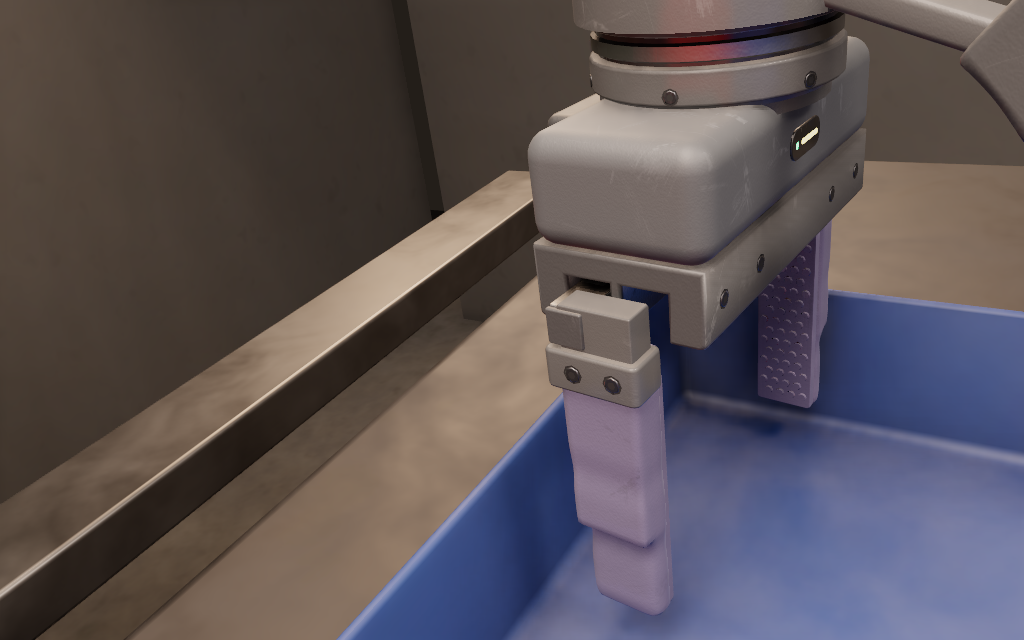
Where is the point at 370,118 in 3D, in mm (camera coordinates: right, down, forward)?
(-317, -452, 1923)

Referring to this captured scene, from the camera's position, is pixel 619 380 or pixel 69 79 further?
pixel 69 79

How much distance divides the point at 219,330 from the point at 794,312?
1.485 meters

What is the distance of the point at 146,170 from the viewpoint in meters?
1.452

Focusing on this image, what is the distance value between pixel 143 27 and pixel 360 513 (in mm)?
1338

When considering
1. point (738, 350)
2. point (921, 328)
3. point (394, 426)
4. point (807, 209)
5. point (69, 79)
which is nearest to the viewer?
point (807, 209)

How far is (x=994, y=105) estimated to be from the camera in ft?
4.407

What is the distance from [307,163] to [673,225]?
168.1 cm

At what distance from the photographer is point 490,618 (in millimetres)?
246

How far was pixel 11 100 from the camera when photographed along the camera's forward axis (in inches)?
49.10

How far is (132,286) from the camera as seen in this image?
1458 mm

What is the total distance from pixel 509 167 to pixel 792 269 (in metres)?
1.600

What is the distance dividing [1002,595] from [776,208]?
137 millimetres

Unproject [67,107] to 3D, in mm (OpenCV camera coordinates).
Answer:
(-684, -327, 1320)

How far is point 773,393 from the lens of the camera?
1.051 ft

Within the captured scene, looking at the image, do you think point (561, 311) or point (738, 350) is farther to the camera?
point (738, 350)

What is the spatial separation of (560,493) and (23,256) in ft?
4.179

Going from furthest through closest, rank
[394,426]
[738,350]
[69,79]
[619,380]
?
[69,79] > [394,426] > [738,350] > [619,380]

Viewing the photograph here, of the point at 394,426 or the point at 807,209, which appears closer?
the point at 807,209

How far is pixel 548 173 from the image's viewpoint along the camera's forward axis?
198 millimetres

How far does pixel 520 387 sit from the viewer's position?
15.42 inches

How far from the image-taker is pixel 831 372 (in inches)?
12.63

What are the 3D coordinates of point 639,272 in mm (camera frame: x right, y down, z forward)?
(29, -11, 196)
